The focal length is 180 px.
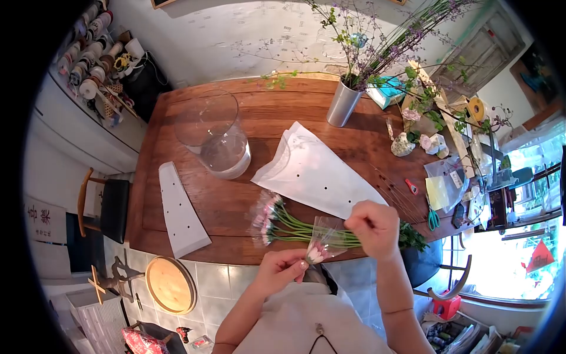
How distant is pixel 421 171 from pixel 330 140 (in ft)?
1.578

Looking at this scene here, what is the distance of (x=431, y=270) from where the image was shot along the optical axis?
3.045 feet

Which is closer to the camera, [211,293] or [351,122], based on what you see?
[351,122]

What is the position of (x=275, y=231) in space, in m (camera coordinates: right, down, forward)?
(-0.085, 0.161, 0.630)

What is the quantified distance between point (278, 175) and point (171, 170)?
0.493m

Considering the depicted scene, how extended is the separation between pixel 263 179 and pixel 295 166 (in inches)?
4.64

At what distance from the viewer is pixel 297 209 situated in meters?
0.667

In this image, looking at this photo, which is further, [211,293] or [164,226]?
[211,293]

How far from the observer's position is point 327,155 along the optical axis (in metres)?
0.613

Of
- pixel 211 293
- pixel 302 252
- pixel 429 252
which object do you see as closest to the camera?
pixel 302 252

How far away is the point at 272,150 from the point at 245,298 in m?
0.553

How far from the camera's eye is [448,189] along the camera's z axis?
68.9 cm

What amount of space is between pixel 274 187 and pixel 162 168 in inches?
21.25

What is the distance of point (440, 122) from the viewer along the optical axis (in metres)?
0.189

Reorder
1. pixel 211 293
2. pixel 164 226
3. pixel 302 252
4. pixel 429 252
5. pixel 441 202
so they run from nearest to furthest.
pixel 302 252 → pixel 164 226 → pixel 441 202 → pixel 429 252 → pixel 211 293

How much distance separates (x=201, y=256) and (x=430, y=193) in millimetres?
1060

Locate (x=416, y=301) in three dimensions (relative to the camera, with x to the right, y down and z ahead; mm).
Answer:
(1036, 1019, 1115)

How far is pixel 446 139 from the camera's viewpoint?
68.2 cm

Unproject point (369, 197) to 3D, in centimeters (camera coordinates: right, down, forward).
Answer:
(25.4, 3.9, 62.1)

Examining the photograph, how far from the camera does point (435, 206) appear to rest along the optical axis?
0.695 metres

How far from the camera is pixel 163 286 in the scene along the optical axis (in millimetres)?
1158

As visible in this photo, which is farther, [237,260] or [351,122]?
[351,122]

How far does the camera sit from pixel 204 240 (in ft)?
1.946
